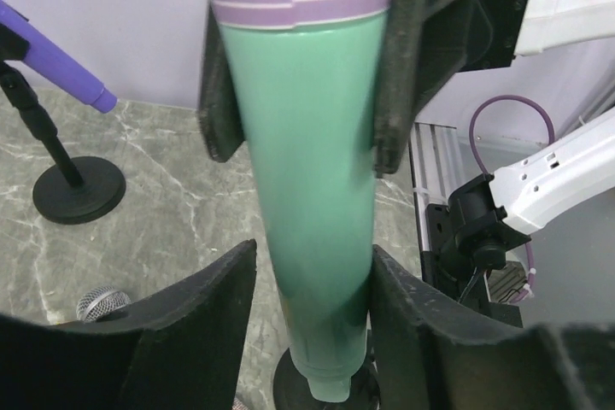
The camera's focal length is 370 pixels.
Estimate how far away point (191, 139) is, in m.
0.586
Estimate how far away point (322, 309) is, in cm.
11.9
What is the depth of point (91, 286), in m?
0.431
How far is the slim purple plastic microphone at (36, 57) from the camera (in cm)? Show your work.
Actual size ≈ 3.1 cm
Edge pixels: (30, 67), (48, 40)
Apparent size = √((48 − 30)² + (67 − 40)²) = 32 px
Distance = focal length × actual size / apparent size = 370 × 3.1 / 32 = 35.8 cm
